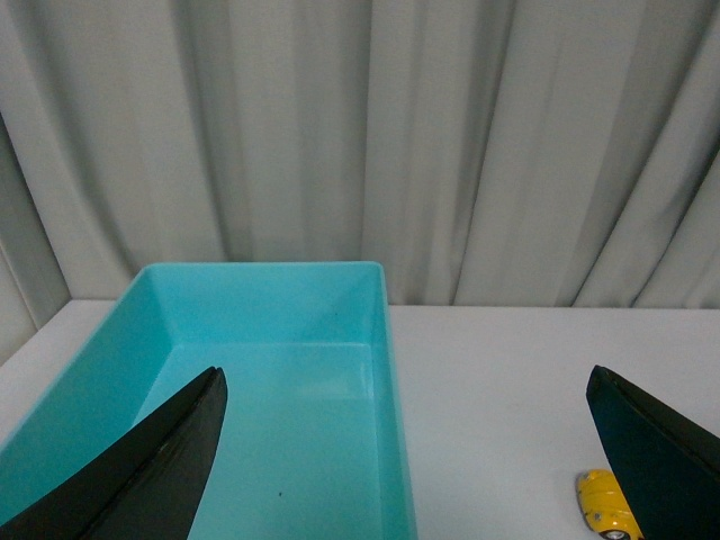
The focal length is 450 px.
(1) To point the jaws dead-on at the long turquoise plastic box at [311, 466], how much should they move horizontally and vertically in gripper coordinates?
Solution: The gripper should go 4.8 centimeters left and 24.9 centimeters down.
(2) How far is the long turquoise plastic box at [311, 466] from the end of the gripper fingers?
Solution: That's about 30.2 centimeters.
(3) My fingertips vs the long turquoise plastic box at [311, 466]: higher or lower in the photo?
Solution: In the photo, the fingertips appear higher than the long turquoise plastic box at [311, 466].
